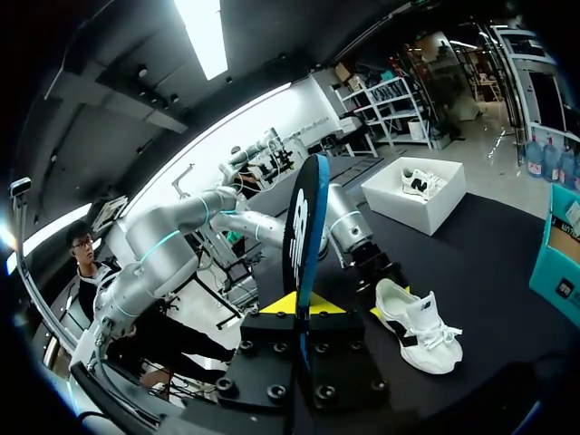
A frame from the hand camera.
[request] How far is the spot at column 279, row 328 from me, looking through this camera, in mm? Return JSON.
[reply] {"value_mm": 75}
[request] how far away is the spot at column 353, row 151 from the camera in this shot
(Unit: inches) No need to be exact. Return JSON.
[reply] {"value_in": 151}
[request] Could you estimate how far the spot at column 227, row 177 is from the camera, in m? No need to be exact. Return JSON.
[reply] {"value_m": 1.36}
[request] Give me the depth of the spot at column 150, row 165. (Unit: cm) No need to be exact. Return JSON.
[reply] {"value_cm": 352}
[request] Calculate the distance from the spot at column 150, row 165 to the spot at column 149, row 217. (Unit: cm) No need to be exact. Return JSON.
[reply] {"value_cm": 501}
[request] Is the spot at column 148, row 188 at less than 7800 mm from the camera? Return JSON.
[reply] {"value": true}
